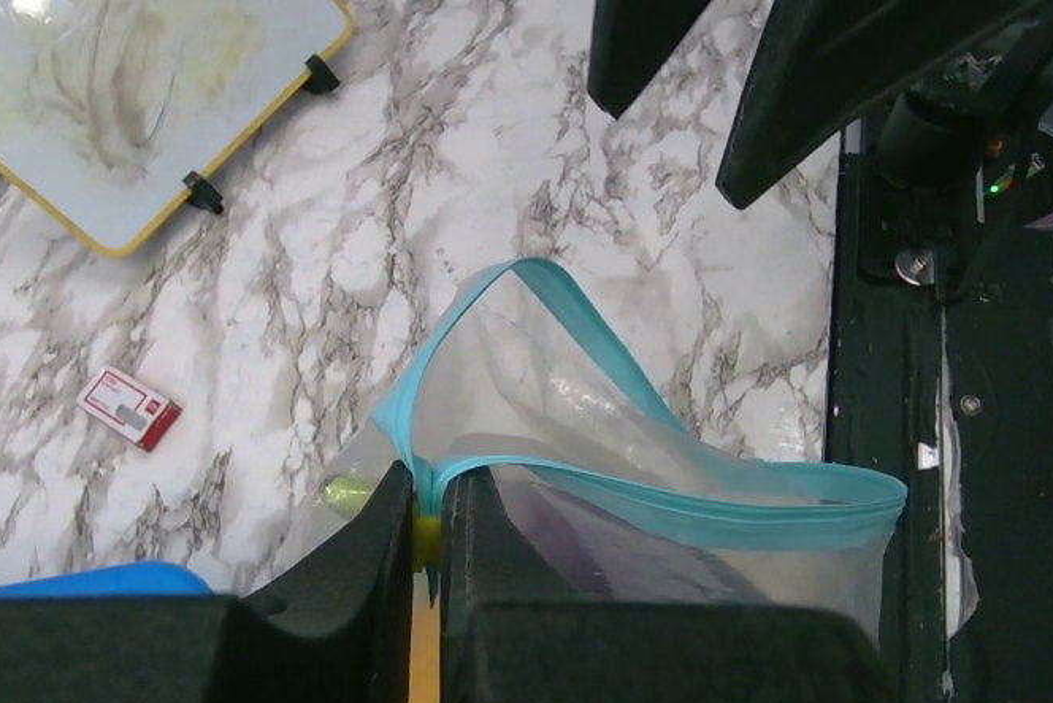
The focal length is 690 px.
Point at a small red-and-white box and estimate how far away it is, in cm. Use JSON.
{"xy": [121, 403], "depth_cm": 48.5}
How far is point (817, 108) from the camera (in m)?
0.161
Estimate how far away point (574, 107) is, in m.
0.556
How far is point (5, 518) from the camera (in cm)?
47.7
